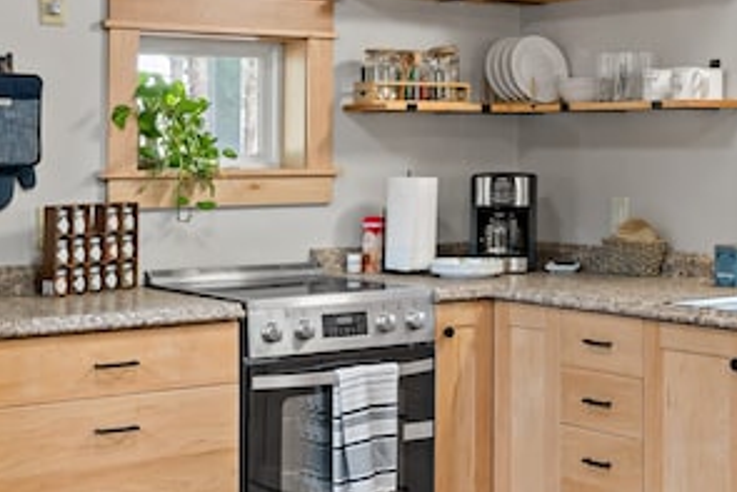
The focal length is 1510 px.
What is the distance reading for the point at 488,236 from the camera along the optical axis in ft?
16.1

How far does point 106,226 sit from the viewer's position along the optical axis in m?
4.22

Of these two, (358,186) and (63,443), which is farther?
(358,186)

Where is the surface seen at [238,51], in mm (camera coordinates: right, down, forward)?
(-405, -609, 4719)

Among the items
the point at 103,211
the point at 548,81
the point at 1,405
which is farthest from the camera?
the point at 548,81

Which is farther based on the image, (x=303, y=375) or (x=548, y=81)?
(x=548, y=81)

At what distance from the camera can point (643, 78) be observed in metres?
4.58

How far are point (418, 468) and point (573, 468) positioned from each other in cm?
43

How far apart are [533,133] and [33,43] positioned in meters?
1.82

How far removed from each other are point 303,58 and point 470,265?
2.74ft

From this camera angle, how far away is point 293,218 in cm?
475

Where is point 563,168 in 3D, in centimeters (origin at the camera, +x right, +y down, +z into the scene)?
(66, -26, 511)

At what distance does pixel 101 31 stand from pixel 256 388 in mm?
1157

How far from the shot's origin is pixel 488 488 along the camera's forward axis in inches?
173

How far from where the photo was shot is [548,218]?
16.9ft

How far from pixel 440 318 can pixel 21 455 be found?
4.13ft

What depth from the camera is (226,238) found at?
4.60m

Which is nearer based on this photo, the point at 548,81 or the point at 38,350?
the point at 38,350

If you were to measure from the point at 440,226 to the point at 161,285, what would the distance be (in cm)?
113

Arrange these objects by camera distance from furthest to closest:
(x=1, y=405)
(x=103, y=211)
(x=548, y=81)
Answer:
1. (x=548, y=81)
2. (x=103, y=211)
3. (x=1, y=405)

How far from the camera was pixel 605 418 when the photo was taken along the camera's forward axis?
158 inches

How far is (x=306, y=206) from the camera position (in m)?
4.77

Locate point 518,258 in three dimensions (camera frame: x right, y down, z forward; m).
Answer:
(0.48, 0.04, 4.87)
